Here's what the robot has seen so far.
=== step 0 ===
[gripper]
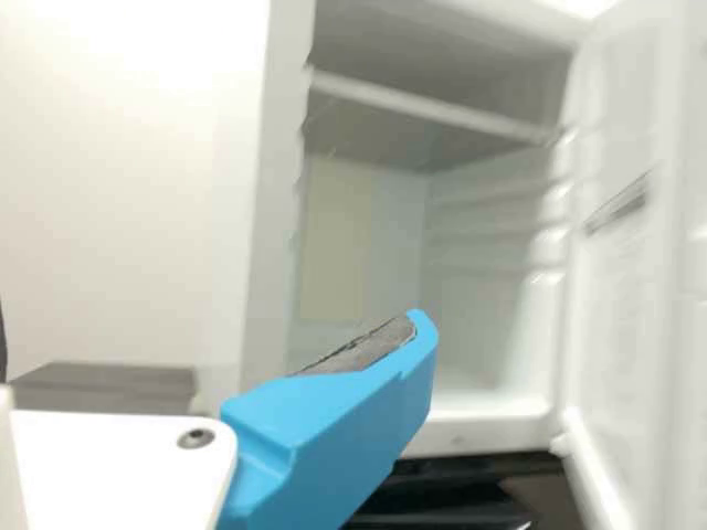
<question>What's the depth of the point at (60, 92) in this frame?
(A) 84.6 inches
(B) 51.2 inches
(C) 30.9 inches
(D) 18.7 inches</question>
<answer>(C)</answer>
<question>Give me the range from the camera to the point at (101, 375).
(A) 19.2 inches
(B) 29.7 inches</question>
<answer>(B)</answer>
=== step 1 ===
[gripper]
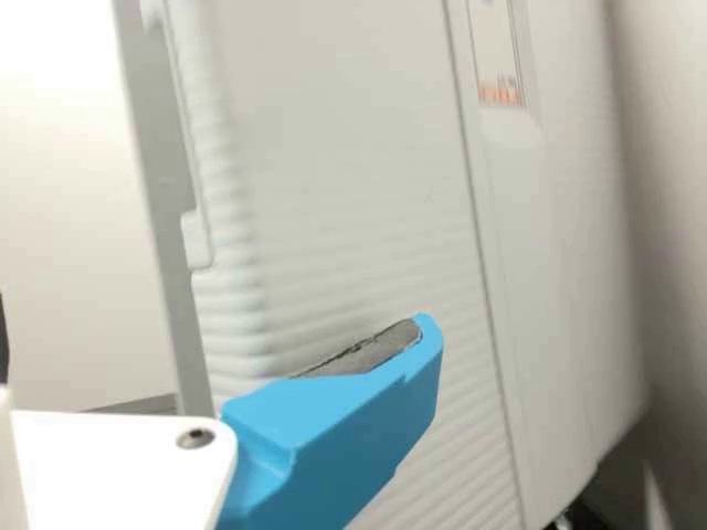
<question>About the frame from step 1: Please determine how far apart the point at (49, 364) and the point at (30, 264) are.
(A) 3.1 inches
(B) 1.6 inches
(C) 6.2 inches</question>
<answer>(C)</answer>
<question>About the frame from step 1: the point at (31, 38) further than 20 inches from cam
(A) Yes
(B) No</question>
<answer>(A)</answer>
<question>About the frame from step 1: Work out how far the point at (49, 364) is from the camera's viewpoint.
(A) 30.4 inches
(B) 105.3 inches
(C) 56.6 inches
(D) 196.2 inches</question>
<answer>(A)</answer>
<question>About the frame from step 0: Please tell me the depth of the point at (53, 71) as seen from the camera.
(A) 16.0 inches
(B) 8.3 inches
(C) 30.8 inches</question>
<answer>(C)</answer>
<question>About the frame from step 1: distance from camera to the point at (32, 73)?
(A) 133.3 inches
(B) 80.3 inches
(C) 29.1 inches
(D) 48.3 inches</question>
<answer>(C)</answer>
